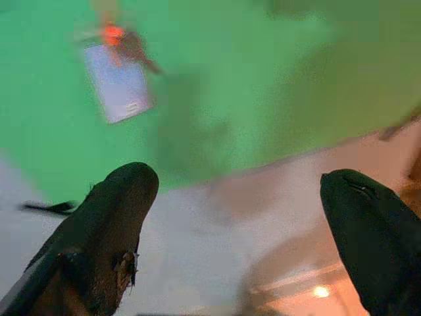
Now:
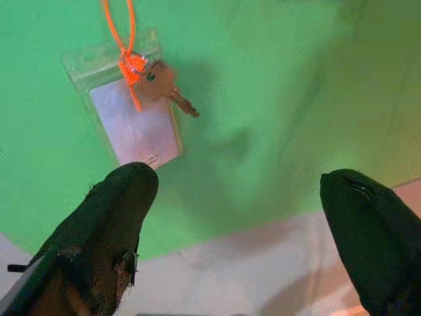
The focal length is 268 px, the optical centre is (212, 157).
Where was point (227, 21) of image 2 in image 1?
out of view
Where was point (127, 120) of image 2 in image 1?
[111, 75]
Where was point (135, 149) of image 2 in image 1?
[119, 99]
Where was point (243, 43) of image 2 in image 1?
[195, 16]
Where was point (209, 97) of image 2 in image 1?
[174, 60]
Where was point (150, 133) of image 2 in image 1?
[129, 86]
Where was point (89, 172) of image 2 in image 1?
[85, 123]
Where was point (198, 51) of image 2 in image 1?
[162, 23]
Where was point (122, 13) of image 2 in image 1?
out of view
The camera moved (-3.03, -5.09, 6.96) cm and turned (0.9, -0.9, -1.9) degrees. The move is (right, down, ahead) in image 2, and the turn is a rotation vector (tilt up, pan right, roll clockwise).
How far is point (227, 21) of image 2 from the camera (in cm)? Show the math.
Match in image 1: out of view, so can't triangulate
Estimated depth ≈ 18.1 cm
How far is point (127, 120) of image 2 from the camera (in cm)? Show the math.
Match in image 1: (111, 75)
Lens distortion: small
Without the rotation = (111, 75) rotated by (-0.9, 0.9, 1.9) degrees = (119, 77)
Shift in y = 77 - 120 = -43 px
Pixels from centre = 77 - 157 = -80 px
Depth = (focal length · move down - pixels from centre · move ahead) / shift = (268 · (-5.09) - (-80) · 6.96) / (-43) = (-1364.12 - (-556.8)) / (-43) = -807.32 / (-43) = 18.8 cm
